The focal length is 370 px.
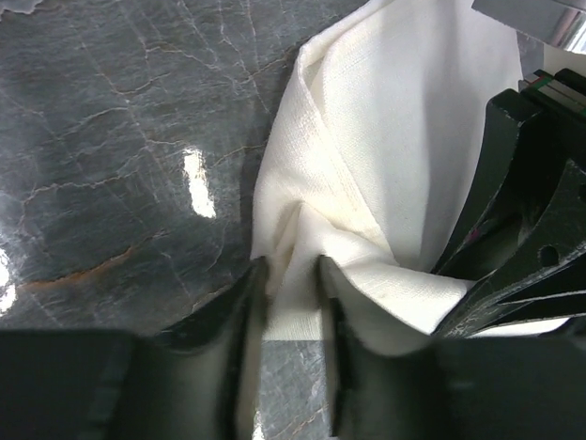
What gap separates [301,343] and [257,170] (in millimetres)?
87

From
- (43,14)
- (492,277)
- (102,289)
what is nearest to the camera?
(43,14)

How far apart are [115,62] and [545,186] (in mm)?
180

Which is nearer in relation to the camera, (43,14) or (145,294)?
(43,14)

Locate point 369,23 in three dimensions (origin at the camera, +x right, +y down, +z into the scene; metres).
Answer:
(0.034, -0.087, 0.162)

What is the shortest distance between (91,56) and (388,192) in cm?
13.9

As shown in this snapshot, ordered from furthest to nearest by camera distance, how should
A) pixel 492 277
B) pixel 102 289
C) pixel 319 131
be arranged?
pixel 492 277
pixel 319 131
pixel 102 289

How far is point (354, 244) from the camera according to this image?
0.163 m

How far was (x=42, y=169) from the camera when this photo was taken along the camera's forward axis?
4.33 inches

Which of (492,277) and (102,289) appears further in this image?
(492,277)

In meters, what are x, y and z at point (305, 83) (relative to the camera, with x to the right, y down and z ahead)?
(0.005, -0.056, 0.151)

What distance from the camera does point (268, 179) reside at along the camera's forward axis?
0.145 meters

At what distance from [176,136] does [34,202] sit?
48 millimetres

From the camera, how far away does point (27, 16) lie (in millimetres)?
102

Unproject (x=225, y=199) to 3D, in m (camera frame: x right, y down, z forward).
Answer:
(-0.026, -0.008, 0.144)

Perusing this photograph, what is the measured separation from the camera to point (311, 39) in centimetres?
14.9

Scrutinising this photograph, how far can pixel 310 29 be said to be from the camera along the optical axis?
150 mm

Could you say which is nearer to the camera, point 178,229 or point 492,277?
point 178,229

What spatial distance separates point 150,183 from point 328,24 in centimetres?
9.8

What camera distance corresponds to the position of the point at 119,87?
0.117 m

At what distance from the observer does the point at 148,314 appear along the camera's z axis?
0.135m

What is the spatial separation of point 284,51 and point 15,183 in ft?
0.338

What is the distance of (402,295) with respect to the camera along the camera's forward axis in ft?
0.575
